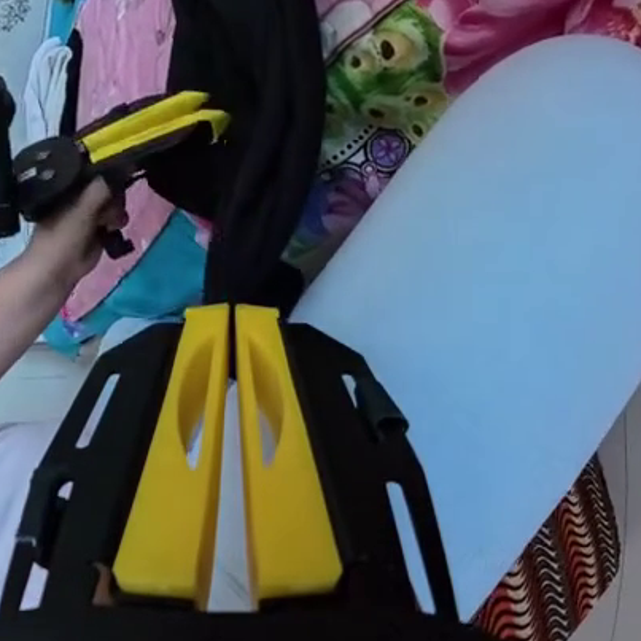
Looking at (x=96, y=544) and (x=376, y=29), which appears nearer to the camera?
(x=96, y=544)

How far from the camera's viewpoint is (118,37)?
0.57 metres

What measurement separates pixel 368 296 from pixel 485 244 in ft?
0.18

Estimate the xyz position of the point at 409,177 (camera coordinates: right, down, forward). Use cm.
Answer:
(4.1, -6.3, 19.5)

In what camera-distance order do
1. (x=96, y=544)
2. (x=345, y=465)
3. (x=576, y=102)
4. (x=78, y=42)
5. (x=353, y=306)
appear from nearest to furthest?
(x=96, y=544) < (x=345, y=465) < (x=576, y=102) < (x=353, y=306) < (x=78, y=42)

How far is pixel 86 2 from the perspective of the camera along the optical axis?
79.4 cm

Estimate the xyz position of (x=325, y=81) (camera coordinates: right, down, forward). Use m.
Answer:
(0.007, -0.136, 0.239)

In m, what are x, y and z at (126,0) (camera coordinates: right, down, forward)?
(-0.281, -0.506, 0.553)

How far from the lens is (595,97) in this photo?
13.7cm

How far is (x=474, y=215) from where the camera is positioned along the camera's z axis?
6.51 inches

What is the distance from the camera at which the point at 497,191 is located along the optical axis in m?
0.16

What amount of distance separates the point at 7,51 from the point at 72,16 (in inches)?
17.11

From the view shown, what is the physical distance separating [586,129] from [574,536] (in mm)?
487

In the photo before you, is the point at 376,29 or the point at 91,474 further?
the point at 376,29

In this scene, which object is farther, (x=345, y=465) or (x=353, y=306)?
(x=353, y=306)

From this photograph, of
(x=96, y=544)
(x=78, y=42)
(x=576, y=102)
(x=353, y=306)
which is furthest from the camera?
(x=78, y=42)

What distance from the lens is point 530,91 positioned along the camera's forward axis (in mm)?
156

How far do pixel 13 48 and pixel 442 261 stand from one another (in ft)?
6.03

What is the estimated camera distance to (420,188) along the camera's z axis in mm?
186

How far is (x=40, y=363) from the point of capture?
1.27 meters

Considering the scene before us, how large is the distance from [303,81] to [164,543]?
0.791ft

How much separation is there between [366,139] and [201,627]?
28.7cm

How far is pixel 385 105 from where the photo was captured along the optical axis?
25.2 cm
